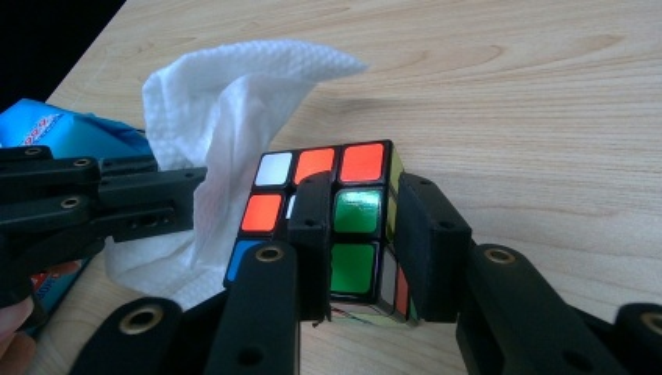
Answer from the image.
Depth to the surface at (495, 152), please.
=> roughly 16.1 cm
What's the depth to the surface at (444, 128)?
=> roughly 17.9 cm
Which of these is closer to the viewer: the surface at (654, 105) or the surface at (583, 307)?
=> the surface at (583, 307)
How far off is the surface at (280, 210) from whoever took this picture?
=> roughly 10.2 cm
How far off is the surface at (381, 114) from whoever took this picture?
=> roughly 20.0 cm
Along the viewing direction, how far away is the surface at (614, 22)?
=> roughly 16.9 cm
